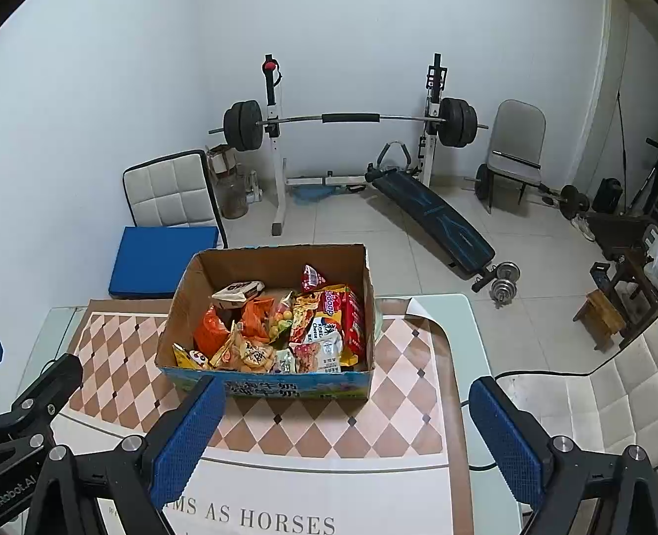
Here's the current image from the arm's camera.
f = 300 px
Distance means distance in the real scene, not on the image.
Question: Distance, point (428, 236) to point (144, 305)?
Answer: 1.7 m

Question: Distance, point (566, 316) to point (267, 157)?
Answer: 2.2 m

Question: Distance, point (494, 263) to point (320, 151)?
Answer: 1.4 m

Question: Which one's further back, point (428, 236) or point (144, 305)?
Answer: Point (428, 236)

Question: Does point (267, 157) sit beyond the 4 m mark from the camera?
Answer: No

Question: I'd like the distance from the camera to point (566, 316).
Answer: 1.3 m

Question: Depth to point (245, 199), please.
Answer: 2.1 m

